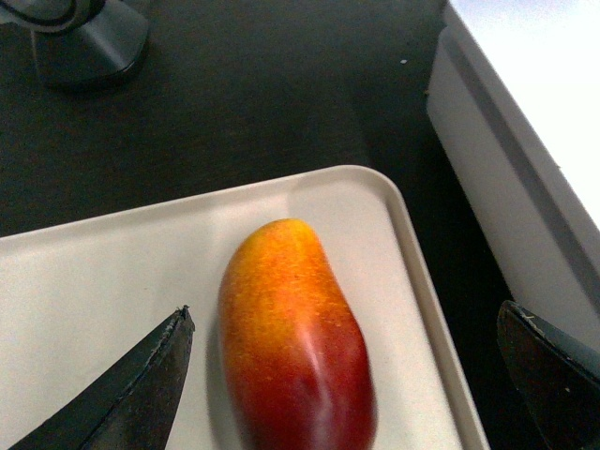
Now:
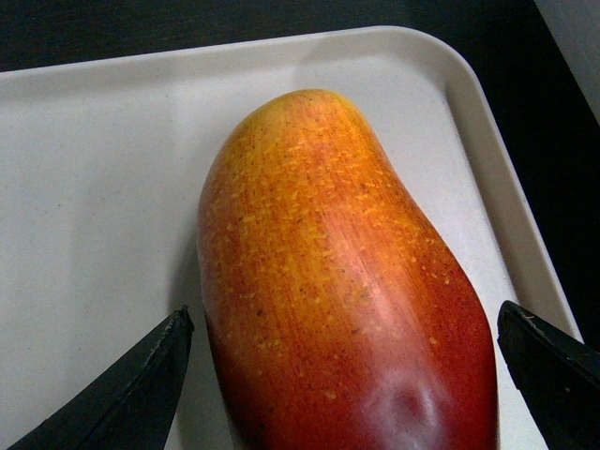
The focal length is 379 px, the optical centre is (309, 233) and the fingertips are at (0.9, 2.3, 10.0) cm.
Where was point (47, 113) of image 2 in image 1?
[141, 233]
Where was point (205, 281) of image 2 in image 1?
[219, 327]
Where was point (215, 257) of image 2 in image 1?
[223, 315]
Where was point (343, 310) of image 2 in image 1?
[276, 338]
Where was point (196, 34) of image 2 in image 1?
[228, 175]
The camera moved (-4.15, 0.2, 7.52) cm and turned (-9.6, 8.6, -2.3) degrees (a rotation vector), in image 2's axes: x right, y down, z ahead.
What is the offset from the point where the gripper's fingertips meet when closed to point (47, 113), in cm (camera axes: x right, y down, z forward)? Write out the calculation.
Match in image 1: (141, 233)
Lens distortion: small
With the camera's turn undone = (141, 233) rotated by (9.6, -8.6, 2.3) degrees = (65, 157)
Disparity in y = 157 - 113 = 44 px
Pixels from centre = 157 - 233 = -76 px
Depth = (focal length * move down - pixels from centre * move ahead) / disparity = (379 * 0.2 - (-76) * 7.52) / 44 = (75.8 - (-571.52)) / 44 = 647.32 / 44 = 14.7 cm
Right of the camera = (x - centre x) * depth / focal length = (47 - 309) * 14.7 / 379 = -10.2 cm
Down from the camera = (y - centre y) * depth / focal length = (113 - 233) * 14.7 / 379 = -4.7 cm
From the fingertips = (right, down, depth) - fingertips = (-10.2, -4.7, 14.7) - (0.9, 2.3, 10.0) = (-11.1, -7.0, 4.7) cm
Is that point where the fingertips would close? no
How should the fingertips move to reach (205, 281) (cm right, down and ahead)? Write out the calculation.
Match in image 1: (219, 327)
Lens distortion: small
With the camera's turn undone = (219, 327) rotated by (9.6, -8.6, 2.3) degrees = (157, 260)
Disparity in x = 157 - 205 = -48 px
Pixels from centre = 157 - 309 = -152 px
Depth = (focal length * move right - pixels from centre * move ahead) / disparity = (379 * (-4.15) - (-152) * 7.52) / (-48) = (-1572.85 - (-1143.04)) / (-48) = -429.81 / (-48) = 9.0 cm
Right of the camera = (x - centre x) * depth / focal length = (205 - 309) * 9.0 / 379 = -2.5 cm
Down from the camera = (y - centre y) * depth / focal length = (281 - 233) * 9.0 / 379 = 1.1 cm
From the fingertips = (right, down, depth) - fingertips = (-2.5, 1.1, 9.0) - (0.9, 2.3, 10.0) = (-3.4, -1.2, -1.0) cm
Is that point where the fingertips would close? maybe
